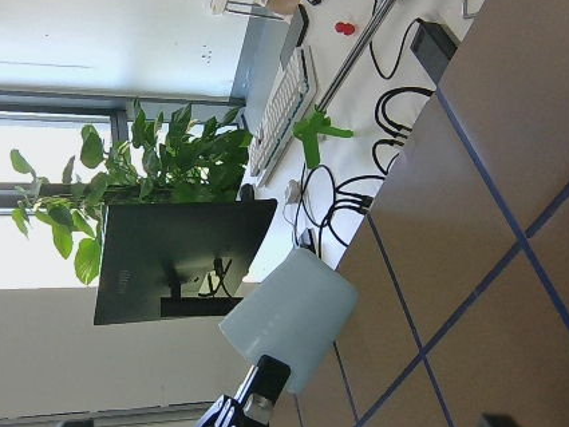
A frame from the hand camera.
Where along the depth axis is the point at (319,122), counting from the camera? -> The point at (319,122) appears at a camera distance of 113.6 cm.
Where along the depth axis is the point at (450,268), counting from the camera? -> The point at (450,268) appears at a camera distance of 77.1 cm.
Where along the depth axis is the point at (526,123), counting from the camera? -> The point at (526,123) appears at a camera distance of 64.7 cm.
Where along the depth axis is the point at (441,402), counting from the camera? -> The point at (441,402) appears at a camera distance of 79.1 cm.
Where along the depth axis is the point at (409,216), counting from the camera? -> The point at (409,216) appears at a camera distance of 85.5 cm.
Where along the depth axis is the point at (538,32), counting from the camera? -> The point at (538,32) appears at a camera distance of 63.0 cm.
